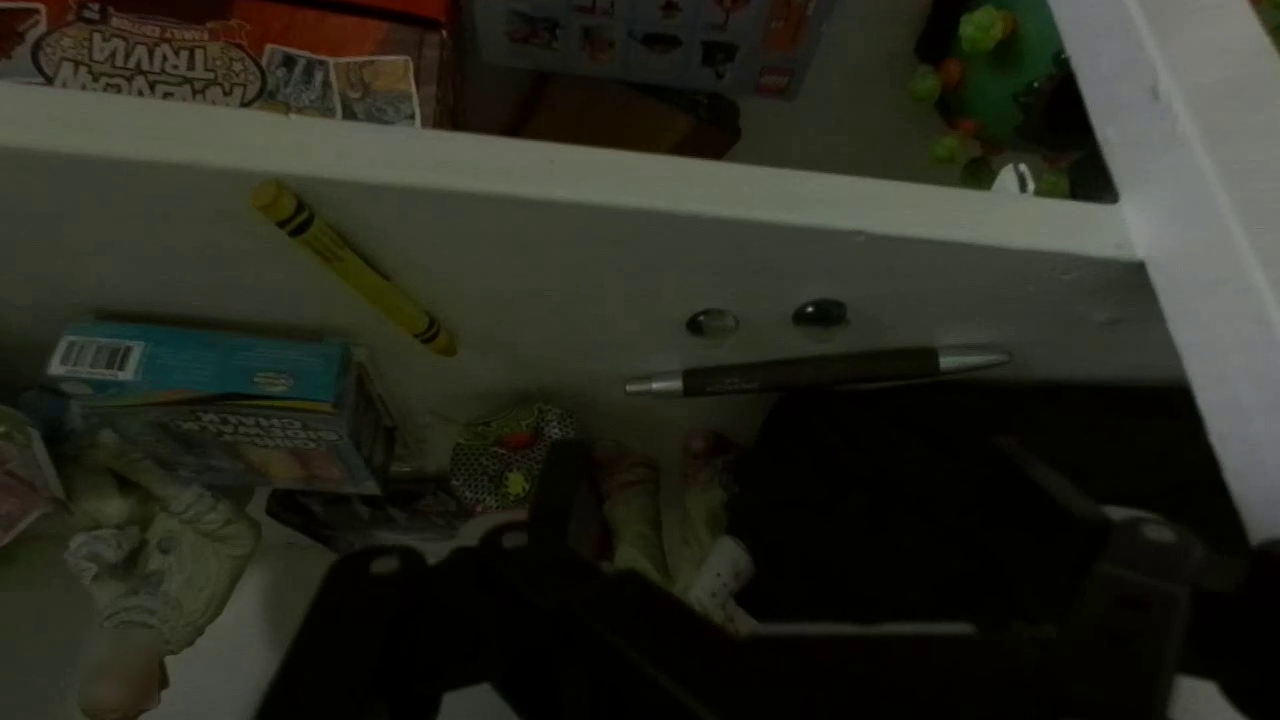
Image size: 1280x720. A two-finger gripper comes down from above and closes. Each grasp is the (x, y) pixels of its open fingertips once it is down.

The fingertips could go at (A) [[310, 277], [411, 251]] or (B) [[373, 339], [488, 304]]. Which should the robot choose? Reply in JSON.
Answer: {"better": "A", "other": "blocked"}

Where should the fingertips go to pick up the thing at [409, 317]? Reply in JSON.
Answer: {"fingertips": [[334, 288], [418, 268]]}

